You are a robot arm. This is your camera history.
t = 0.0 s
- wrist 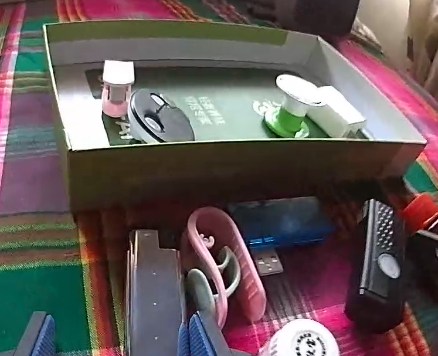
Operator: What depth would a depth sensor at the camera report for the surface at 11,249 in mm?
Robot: 125
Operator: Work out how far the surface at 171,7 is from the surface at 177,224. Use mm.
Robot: 334
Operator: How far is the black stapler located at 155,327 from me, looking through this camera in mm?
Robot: 113
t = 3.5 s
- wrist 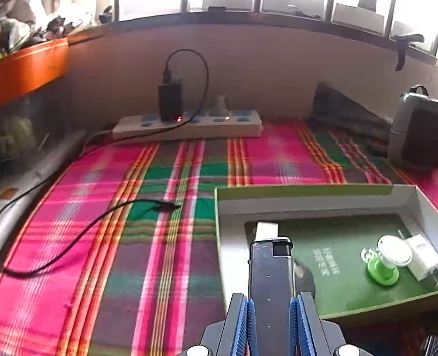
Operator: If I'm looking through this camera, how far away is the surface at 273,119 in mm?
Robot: 529
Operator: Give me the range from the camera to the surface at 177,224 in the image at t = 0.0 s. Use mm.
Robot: 159
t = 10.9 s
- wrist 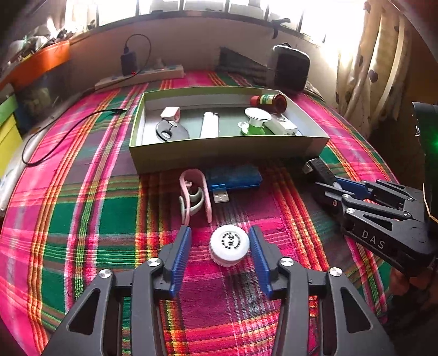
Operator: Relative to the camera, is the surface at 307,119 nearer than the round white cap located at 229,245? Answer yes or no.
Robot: no
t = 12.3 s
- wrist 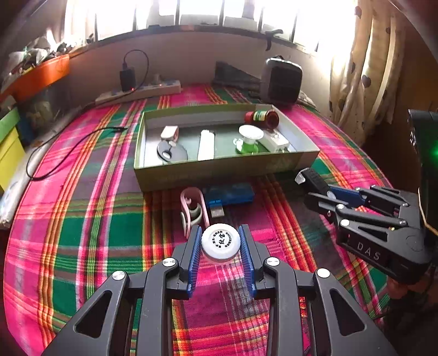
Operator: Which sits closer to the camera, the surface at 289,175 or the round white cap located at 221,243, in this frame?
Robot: round white cap located at 221,243
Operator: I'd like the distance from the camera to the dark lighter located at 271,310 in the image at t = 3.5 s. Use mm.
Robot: 105
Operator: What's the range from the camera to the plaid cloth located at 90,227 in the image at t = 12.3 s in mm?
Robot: 137
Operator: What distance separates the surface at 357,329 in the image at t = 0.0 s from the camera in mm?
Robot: 146
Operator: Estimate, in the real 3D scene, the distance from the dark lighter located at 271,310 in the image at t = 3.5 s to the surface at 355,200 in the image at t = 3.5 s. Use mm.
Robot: 209
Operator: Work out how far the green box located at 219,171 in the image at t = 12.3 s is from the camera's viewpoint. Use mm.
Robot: 181
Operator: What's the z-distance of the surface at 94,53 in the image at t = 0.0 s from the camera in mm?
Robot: 239
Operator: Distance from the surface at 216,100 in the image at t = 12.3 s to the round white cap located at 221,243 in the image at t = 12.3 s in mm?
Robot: 373
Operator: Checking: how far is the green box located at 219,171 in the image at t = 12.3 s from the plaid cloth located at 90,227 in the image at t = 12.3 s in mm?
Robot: 155
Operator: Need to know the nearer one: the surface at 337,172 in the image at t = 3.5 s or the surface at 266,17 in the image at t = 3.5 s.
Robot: surface at 337,172 in the image at t = 3.5 s
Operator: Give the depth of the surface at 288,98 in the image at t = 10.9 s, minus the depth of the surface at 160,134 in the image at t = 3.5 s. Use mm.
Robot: -194
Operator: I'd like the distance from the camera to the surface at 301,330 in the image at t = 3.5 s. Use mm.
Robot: 82
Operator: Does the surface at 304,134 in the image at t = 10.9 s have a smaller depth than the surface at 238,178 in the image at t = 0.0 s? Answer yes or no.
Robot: no
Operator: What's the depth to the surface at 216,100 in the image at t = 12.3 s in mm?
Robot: 381
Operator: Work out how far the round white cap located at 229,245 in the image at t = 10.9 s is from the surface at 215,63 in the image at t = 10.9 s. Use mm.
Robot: 555
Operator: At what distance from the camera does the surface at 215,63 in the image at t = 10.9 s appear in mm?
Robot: 443
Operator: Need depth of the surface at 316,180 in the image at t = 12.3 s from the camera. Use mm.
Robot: 162
